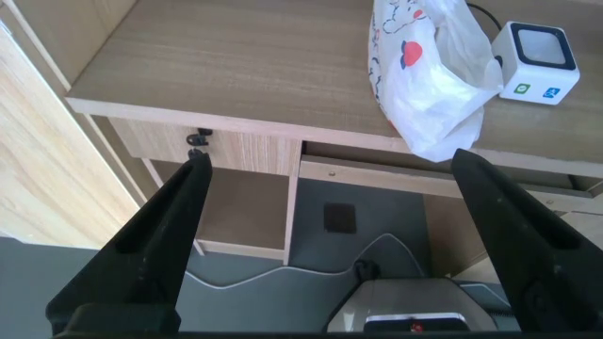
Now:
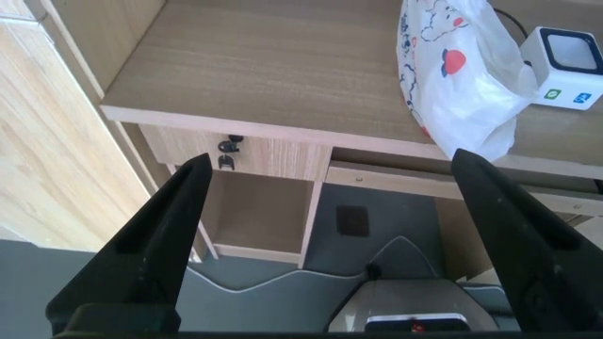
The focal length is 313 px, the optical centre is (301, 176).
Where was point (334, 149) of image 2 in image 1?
[304, 143]
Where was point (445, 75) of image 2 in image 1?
[403, 67]
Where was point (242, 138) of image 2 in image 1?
[211, 132]
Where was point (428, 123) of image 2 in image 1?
[392, 117]
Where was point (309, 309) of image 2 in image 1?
[294, 305]
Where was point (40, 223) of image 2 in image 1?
[21, 219]
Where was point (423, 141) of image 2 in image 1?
[389, 135]
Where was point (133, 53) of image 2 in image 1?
[103, 46]
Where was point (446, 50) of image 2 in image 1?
[404, 42]
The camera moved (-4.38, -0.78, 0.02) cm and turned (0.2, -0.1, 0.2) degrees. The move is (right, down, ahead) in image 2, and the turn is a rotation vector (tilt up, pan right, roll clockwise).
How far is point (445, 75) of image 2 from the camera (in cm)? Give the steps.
In image 1: (403, 67)
Lens distortion: small
Corrected for the turn = (403, 67) rotated by (-0.2, 0.1, -0.2) degrees = (403, 68)
Disparity in x = 403 - 445 = -42 px
Pixels from centre = 403 - 301 = 102 px
Depth = (focal length * move right - pixels from centre * move ahead) / disparity = (313 * (-4.38) - 102 * 0.02) / (-42) = (-1370.94 - 2.04) / (-42) = -1372.98 / (-42) = 32.7 cm
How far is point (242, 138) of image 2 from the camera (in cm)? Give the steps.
In image 1: (211, 132)
Lens distortion: small
Corrected for the turn = (211, 132) rotated by (-0.2, 0.1, -0.2) degrees = (211, 133)
Disparity in x = 211 - 242 = -31 px
Pixels from centre = 211 - 301 = -90 px
Depth = (focal length * move right - pixels from centre * move ahead) / disparity = (313 * (-4.38) - (-90) * 0.02) / (-31) = (-1370.94 - (-1.8)) / (-31) = -1369.14 / (-31) = 44.2 cm
